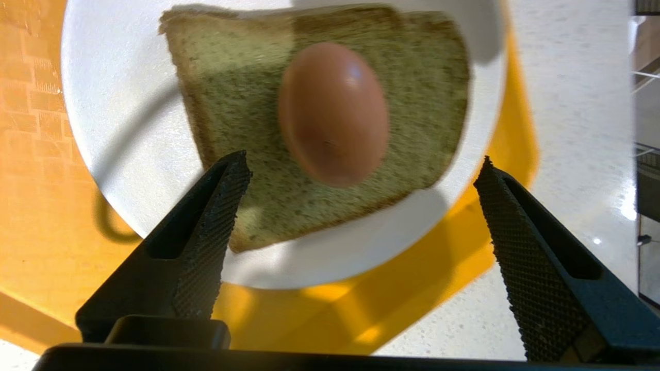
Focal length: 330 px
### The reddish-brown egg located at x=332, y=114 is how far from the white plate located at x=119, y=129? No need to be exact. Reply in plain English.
Around 9 centimetres, point to point.

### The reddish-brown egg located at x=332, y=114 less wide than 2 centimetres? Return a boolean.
false

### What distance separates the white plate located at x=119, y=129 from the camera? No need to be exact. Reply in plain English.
Maybe 14 centimetres.

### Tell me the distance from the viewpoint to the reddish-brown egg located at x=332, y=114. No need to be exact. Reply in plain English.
The reddish-brown egg located at x=332, y=114 sits about 12 centimetres away.

